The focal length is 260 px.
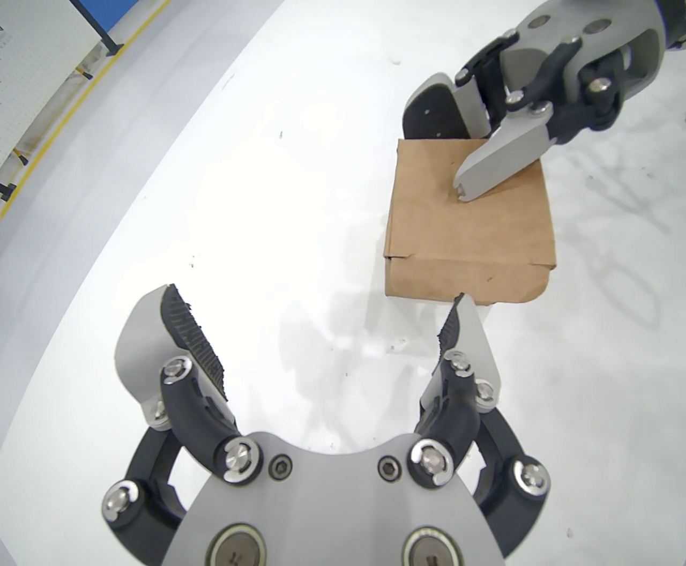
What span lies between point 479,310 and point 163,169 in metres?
0.388

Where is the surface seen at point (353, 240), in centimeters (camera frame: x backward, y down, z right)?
(-23.5, -4.4, 1.9)

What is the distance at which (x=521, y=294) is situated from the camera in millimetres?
135

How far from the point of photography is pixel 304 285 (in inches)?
9.15

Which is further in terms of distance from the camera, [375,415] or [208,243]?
[208,243]

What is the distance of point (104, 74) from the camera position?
1.778 metres

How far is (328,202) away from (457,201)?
139 mm

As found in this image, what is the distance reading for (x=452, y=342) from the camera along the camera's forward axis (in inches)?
3.85

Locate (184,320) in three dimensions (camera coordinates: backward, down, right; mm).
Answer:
(-93, 12, -55)

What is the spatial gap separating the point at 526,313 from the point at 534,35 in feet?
0.571

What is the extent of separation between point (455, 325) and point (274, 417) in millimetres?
166

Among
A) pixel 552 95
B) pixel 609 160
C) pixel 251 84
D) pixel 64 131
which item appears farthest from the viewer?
pixel 64 131

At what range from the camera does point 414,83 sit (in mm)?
274

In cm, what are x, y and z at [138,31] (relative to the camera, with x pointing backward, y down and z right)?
(-187.9, -212.0, -161.0)

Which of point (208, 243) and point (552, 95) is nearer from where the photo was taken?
point (552, 95)

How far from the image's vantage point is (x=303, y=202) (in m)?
0.258

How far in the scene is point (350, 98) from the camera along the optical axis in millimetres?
286

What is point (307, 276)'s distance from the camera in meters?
0.234

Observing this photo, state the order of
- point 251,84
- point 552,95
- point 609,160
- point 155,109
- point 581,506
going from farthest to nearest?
point 155,109 > point 251,84 > point 609,160 > point 581,506 > point 552,95

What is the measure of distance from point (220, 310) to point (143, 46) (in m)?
2.744

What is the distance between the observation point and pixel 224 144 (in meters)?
0.306

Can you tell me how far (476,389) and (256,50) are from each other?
0.486m

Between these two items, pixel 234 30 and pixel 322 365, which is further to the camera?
pixel 234 30
